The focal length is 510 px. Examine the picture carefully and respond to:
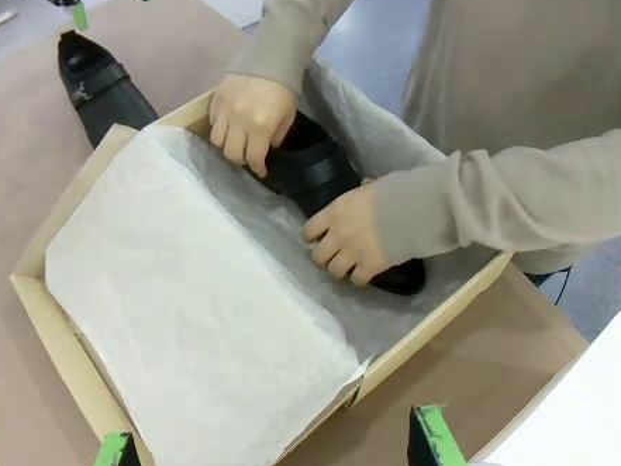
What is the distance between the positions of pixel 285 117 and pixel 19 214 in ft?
1.194

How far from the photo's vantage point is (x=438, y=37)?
1.825 ft

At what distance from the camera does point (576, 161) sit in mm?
362

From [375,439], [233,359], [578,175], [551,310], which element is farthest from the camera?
[551,310]

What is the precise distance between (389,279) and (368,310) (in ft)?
0.136

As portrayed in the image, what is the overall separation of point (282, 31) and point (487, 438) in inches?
17.77

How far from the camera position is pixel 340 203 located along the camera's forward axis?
453 mm

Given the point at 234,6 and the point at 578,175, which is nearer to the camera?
the point at 578,175

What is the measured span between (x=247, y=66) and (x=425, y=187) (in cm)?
22.2

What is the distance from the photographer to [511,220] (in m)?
0.379

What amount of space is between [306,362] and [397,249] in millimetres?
126

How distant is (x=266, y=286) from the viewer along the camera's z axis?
0.403 meters

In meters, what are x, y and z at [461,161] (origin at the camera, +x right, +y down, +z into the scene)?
(0.124, -0.059, 0.404)

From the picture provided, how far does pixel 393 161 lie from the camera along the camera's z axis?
539mm

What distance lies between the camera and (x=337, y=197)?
50.3 cm

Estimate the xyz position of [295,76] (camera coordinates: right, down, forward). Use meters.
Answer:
(-0.014, -0.159, 0.501)

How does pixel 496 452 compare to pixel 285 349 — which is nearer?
pixel 496 452

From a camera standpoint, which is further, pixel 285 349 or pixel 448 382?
pixel 448 382

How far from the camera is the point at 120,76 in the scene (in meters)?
0.591

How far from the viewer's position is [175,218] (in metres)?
0.451

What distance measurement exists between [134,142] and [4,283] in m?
0.239

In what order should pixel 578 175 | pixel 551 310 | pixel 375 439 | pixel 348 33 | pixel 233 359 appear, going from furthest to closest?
1. pixel 348 33
2. pixel 551 310
3. pixel 375 439
4. pixel 233 359
5. pixel 578 175

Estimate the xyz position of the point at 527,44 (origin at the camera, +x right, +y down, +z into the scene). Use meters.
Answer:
(0.216, -0.188, 0.451)
